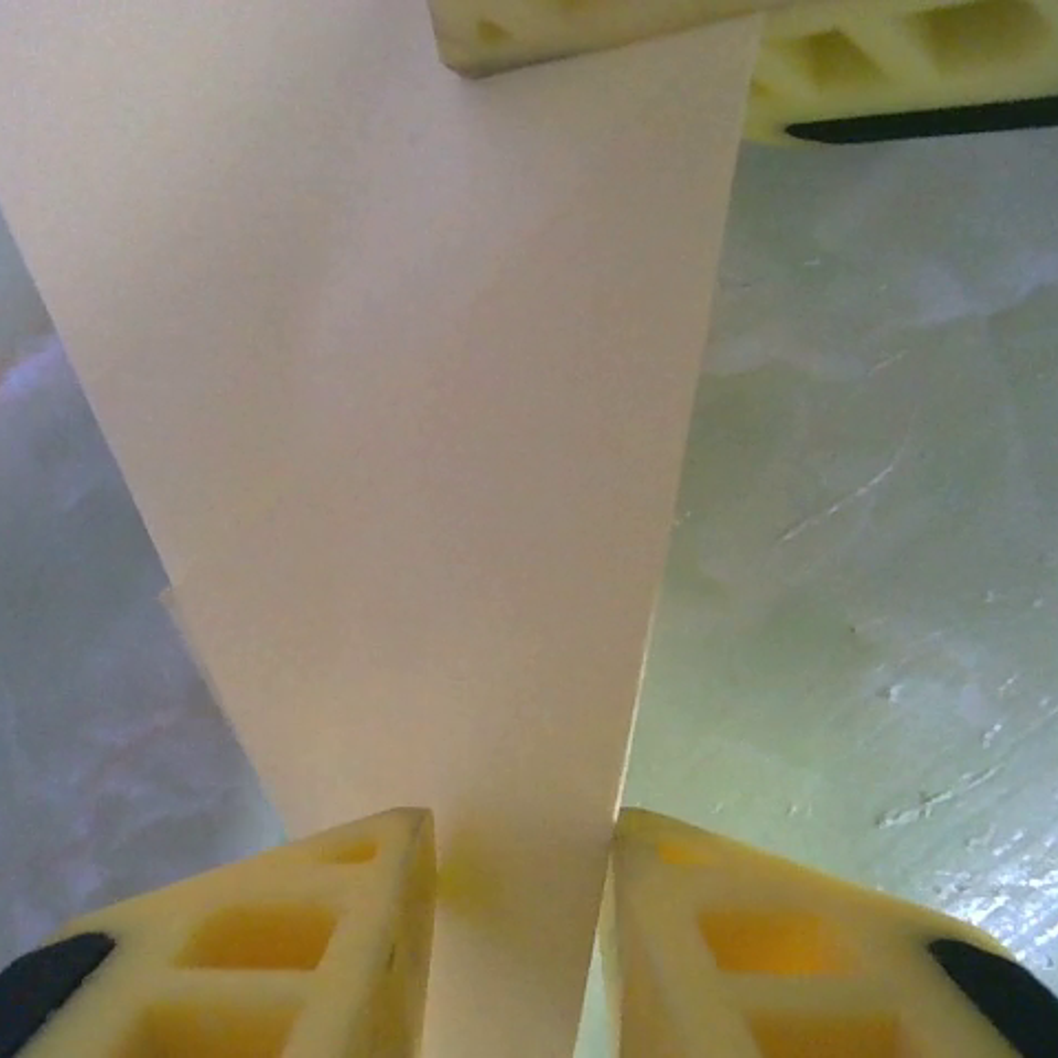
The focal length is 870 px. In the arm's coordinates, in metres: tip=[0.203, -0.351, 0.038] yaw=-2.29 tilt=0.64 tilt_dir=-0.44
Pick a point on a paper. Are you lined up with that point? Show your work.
Paper: pixel (380, 303)
Going straight down, the gripper lands at: (539, 775)
Offset right in the image ≈ -0.023 m
Offset up in the image ≈ 0.063 m
Image right, in the arm's axes = (cos(yaw), sin(yaw)) = (cos(-2.29), sin(-2.29)) = (-0.659, -0.752)
Image up, in the arm's axes = (-sin(yaw), cos(yaw)) = (0.752, -0.659)
Move = offset right × image right + offset up × image up = -0.023 × (-0.659, -0.752) + 0.063 × (0.752, -0.659) = (0.063, -0.024) m
New position = tip + move = (0.203, -0.351) + (0.063, -0.024) = (0.266, -0.375) m
Distance to move = √(0.063² + (-0.024)²) = 0.067 m
Lined up (within 0.02 m)? 0.067 ≥ 0.02, so no
